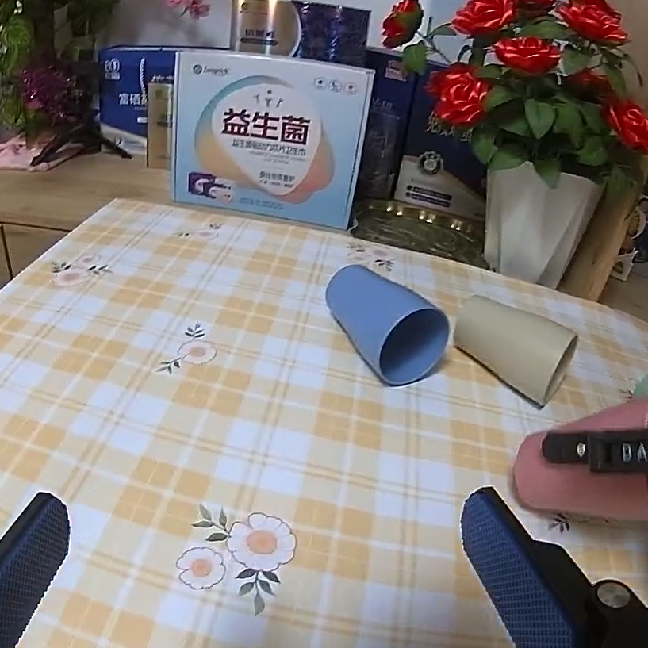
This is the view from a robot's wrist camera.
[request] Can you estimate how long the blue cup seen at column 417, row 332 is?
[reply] Approximately 11.7 centimeters.
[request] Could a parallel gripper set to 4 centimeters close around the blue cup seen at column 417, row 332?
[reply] No.
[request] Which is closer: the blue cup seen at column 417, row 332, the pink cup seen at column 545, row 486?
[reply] The pink cup.
